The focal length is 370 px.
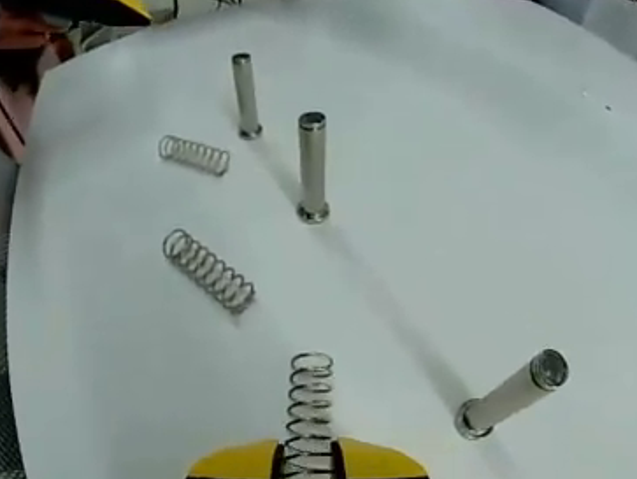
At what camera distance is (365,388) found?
0.449 ft

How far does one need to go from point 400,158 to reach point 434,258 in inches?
3.23

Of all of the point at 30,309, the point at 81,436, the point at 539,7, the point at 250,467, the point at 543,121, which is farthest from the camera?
the point at 539,7

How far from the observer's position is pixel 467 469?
0.113m

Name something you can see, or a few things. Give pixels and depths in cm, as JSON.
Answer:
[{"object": "leaning pin", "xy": [511, 392], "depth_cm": 9.7}]

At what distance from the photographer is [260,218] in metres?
0.197

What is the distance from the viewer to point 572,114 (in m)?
0.316

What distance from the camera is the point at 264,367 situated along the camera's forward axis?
142mm

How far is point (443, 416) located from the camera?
128mm

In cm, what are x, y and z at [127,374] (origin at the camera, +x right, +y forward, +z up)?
(-8.2, 13.6, -5.6)

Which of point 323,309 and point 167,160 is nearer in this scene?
point 323,309

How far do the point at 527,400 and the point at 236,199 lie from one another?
0.572ft

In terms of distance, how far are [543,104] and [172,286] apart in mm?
381

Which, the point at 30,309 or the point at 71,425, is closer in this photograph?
the point at 71,425

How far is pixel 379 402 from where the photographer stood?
13.3cm

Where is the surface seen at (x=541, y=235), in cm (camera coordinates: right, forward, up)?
(13.3, 19.4, 0.6)

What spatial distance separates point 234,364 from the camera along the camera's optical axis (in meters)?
0.143

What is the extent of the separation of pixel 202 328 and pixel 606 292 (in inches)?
8.69
